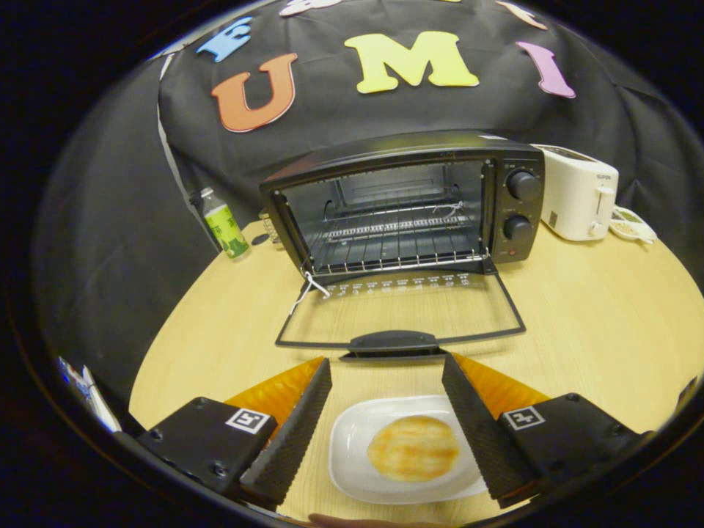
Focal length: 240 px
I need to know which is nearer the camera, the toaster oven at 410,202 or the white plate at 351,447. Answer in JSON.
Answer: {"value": "white plate"}
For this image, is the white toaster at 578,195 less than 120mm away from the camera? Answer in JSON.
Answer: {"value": false}
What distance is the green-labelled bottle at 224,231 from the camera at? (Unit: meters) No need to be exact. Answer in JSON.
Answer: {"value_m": 0.49}
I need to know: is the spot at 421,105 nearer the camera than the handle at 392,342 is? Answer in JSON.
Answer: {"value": false}
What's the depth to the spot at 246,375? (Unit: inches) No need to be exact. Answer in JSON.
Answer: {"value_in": 10}
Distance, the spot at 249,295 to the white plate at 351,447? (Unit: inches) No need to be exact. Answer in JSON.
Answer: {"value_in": 13}
